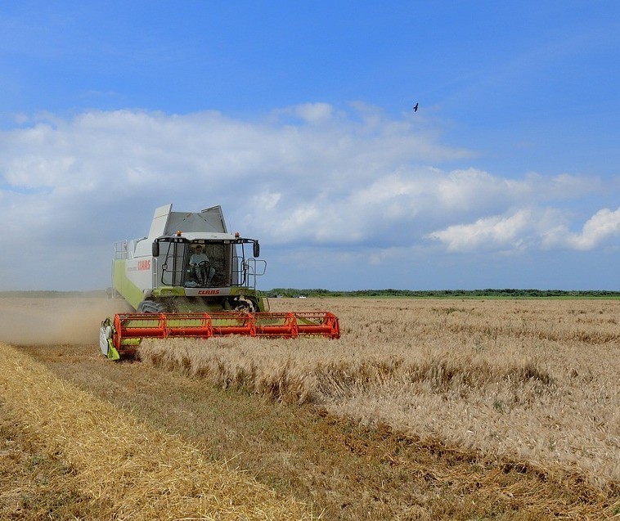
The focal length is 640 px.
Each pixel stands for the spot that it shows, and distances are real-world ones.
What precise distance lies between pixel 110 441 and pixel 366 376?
3.66 meters

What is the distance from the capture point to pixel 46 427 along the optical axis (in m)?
6.19

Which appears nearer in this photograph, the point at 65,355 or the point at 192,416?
the point at 192,416

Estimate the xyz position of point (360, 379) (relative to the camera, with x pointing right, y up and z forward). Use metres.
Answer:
(0.64, -1.51, 8.16)

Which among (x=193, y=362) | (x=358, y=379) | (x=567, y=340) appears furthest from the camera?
(x=567, y=340)

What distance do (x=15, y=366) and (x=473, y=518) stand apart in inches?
341

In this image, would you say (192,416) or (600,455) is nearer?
(600,455)

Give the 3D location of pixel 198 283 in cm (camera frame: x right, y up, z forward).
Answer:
(-264, -54, 1516)

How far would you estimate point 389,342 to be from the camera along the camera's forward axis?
1255cm

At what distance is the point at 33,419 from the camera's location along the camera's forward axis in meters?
6.55

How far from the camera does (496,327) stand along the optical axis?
1933cm

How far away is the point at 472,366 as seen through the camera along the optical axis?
27.8ft

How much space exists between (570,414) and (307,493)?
3.07 meters

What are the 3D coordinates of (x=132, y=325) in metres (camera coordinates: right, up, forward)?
(-3.64, -1.33, 13.16)

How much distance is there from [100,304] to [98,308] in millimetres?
714

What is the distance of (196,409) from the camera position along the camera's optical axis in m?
7.34

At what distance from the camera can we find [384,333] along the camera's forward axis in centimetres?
1647

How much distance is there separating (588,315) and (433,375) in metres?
20.2

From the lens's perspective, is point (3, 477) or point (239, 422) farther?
point (239, 422)

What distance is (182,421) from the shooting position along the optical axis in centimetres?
657

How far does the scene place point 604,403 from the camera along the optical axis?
22.1ft

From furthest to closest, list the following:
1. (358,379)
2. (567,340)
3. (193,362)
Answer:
(567,340)
(193,362)
(358,379)

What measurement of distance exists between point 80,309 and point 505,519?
18.0 m
